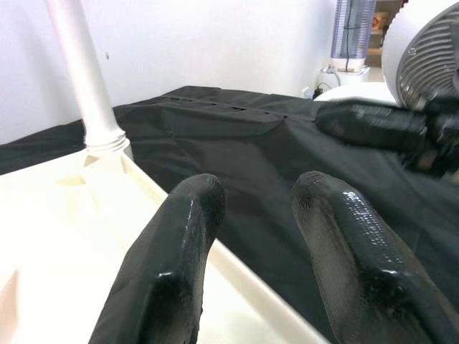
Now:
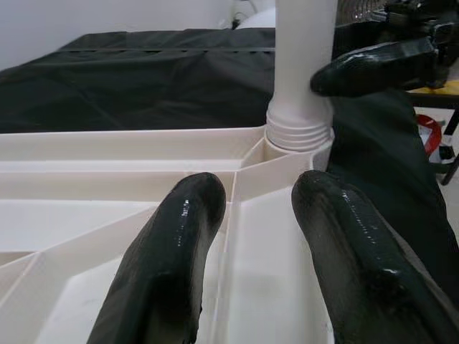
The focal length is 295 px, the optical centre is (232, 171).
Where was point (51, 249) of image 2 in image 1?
hidden
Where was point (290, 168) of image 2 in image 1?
hidden
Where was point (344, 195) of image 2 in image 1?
on the gripper
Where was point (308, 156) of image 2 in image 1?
hidden
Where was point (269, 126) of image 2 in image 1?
hidden
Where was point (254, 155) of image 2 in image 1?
hidden
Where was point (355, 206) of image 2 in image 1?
on the gripper
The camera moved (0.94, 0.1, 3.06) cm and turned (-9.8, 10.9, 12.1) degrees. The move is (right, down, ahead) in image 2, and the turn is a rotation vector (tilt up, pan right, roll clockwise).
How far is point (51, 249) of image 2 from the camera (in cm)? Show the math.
Same point in image 1: hidden, so can't triangulate
Depth ≈ 17.1 cm
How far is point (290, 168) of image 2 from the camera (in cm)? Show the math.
Same point in image 1: hidden, so can't triangulate
Depth ≈ 20.6 cm
